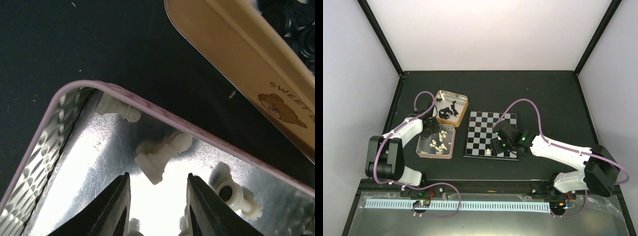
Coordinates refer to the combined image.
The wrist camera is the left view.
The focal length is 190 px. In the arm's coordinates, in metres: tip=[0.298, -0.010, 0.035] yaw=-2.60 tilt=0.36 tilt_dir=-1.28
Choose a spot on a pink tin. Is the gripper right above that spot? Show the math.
Pink tin: pixel (44, 147)
Going straight down, the gripper lands at: (156, 173)
Error right in the image ≈ -0.051 m
Error up in the image ≈ 0.022 m
Image right, in the arm's axes = (cos(yaw), sin(yaw)) = (cos(-2.60), sin(-2.60)) = (-0.857, -0.516)
Image up, in the arm's axes = (-sin(yaw), cos(yaw)) = (0.516, -0.857)
Move = error right * image right + error up * image up = -0.051 * (-0.857, -0.516) + 0.022 * (0.516, -0.857) = (0.055, 0.007) m
Target = tip + move = (0.298, -0.010) + (0.055, 0.007) = (0.353, -0.003) m
Length of the move = sqrt(0.055^2 + 0.007^2) = 0.055 m
Lined up (within 0.02 m)? 0.055 >= 0.02, so no
